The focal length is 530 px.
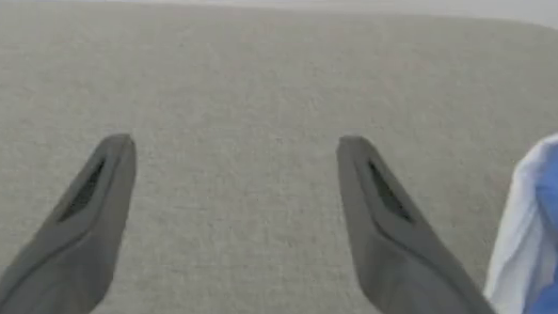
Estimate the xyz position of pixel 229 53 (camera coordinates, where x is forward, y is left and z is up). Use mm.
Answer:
(367, 35, 73)

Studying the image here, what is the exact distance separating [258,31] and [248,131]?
0.129 metres

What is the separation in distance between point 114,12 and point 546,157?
1.056ft

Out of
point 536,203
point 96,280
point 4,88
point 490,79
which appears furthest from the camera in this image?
point 490,79

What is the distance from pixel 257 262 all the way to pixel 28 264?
0.166m

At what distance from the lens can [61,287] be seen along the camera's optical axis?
7.4cm

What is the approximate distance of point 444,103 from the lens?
1.138ft

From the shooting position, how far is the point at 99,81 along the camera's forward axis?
324 mm

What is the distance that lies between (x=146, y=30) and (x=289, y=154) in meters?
0.171

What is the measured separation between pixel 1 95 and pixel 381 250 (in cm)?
28.9

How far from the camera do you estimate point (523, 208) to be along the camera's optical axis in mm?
225

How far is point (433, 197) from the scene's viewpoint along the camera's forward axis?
0.906 ft

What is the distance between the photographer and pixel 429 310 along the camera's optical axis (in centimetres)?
7.6

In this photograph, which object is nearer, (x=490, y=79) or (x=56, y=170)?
(x=56, y=170)

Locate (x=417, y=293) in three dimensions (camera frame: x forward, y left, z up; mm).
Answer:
(78, -19, -19)

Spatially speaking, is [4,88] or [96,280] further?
[4,88]

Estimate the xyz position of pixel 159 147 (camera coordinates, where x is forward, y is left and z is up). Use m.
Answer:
(0.281, 0.065, 0.005)

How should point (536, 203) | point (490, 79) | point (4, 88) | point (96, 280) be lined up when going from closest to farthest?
1. point (96, 280)
2. point (536, 203)
3. point (4, 88)
4. point (490, 79)

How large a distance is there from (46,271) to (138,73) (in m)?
0.278

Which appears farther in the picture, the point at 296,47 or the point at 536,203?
the point at 296,47

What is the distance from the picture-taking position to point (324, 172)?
0.281 meters

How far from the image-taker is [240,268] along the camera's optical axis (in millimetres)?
232

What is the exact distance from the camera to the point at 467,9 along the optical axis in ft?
2.013
